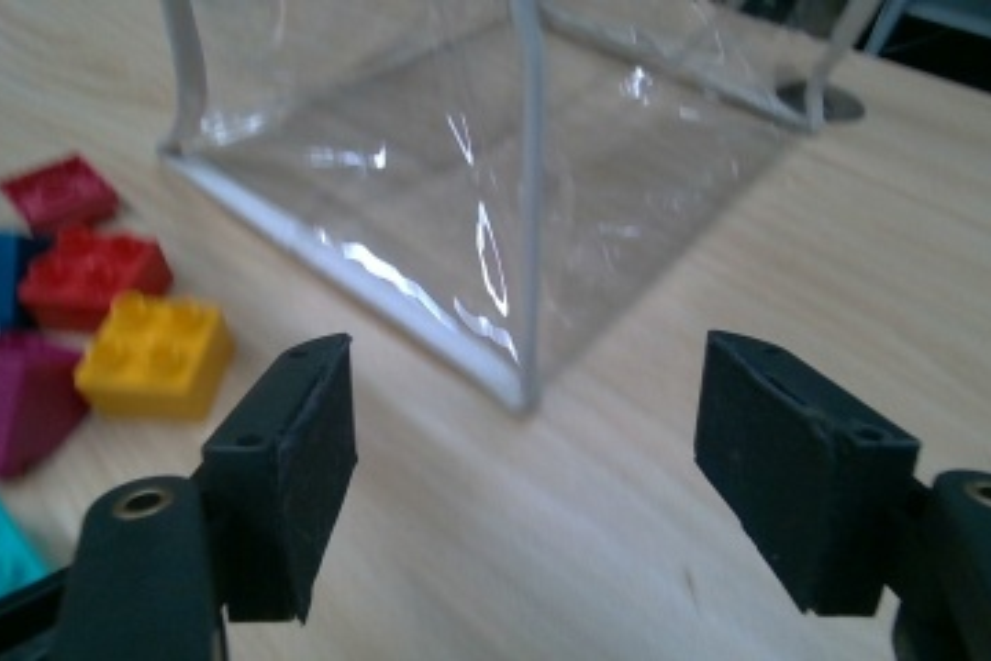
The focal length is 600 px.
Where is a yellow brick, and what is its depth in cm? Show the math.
Location: (158, 348)
Edge pixels: (145, 418), (164, 298)
Apparent span = sqrt((164 - 145)^2 + (418 - 298)^2) = 121 px
True span: about 3.6 cm
Distance from the camera = focal length * true span / apparent span = 600 * 3.6 / 121 = 17.9 cm
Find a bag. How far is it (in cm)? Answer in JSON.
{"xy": [472, 166], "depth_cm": 27.3}
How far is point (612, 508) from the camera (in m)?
0.168
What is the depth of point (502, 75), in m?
0.330
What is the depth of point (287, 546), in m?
0.070
